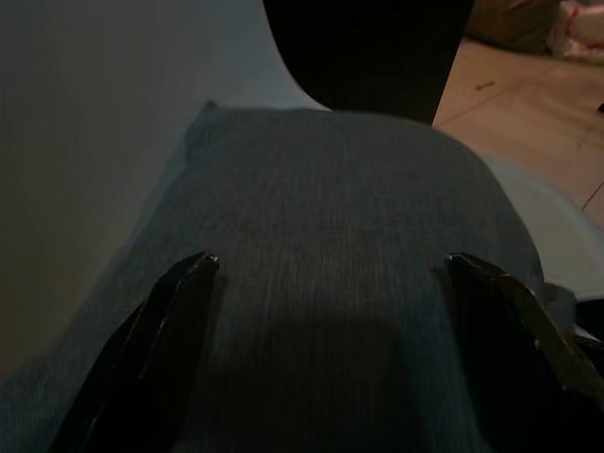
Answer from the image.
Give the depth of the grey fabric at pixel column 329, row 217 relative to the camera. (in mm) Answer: 138 mm
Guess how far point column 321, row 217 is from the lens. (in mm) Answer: 138 mm
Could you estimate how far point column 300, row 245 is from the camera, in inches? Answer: 5.0 in
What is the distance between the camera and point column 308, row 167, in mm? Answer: 171 mm
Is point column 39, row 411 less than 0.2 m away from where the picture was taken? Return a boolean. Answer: True
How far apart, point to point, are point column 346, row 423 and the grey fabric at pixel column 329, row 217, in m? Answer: 0.069 m
